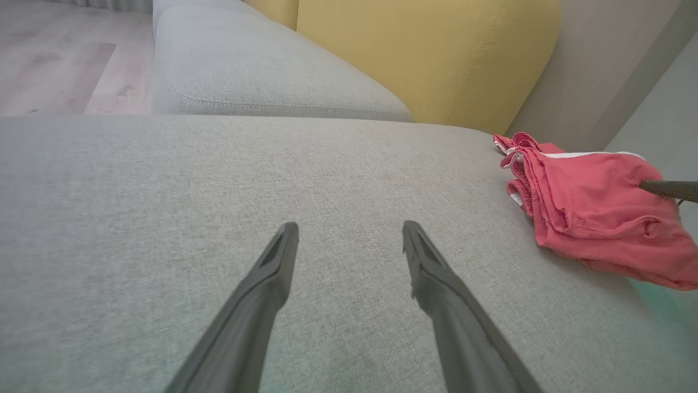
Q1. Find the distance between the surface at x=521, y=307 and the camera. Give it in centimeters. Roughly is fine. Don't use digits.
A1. eighteen centimetres

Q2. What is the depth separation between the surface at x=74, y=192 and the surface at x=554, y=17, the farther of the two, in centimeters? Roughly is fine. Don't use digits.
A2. forty-six centimetres

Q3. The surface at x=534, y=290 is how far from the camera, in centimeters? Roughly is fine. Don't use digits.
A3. twenty centimetres

